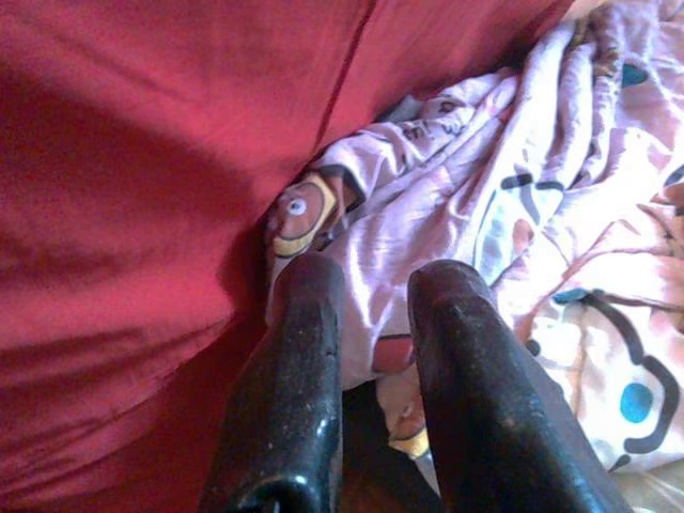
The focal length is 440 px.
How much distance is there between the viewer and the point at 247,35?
132mm

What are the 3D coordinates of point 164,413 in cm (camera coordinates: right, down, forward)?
(-14.2, 12.4, 34.1)

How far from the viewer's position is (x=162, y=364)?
288 mm

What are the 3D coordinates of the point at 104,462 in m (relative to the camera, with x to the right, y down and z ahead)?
(-0.183, 0.158, 0.330)

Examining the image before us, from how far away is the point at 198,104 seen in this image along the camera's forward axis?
134 mm

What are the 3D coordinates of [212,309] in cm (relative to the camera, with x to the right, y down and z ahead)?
(-8.5, 3.4, 28.0)

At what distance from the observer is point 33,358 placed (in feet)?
0.549

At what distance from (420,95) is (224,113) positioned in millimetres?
297

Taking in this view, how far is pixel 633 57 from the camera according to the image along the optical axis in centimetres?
56.7

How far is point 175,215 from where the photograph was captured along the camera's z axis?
0.590 feet

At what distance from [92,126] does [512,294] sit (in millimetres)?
302

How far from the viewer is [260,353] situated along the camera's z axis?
0.068 metres

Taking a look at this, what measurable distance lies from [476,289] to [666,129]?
0.559 metres

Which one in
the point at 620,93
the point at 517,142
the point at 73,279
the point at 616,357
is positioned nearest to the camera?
the point at 73,279

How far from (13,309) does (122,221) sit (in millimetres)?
44

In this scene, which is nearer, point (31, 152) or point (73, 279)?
point (31, 152)

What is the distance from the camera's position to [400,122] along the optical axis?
0.371 metres

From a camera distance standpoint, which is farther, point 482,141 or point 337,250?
point 482,141

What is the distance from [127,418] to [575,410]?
0.319 m

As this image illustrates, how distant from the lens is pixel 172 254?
0.676 feet

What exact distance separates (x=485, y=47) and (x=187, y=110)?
1.221 feet

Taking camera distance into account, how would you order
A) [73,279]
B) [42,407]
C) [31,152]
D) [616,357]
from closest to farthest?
[31,152] < [73,279] < [42,407] < [616,357]

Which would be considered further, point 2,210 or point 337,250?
point 337,250
